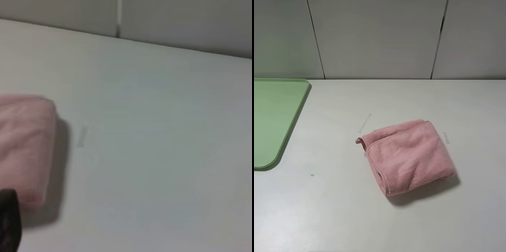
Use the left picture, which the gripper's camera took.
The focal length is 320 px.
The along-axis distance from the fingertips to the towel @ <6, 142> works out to 23.8 cm.
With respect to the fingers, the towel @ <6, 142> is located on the left.
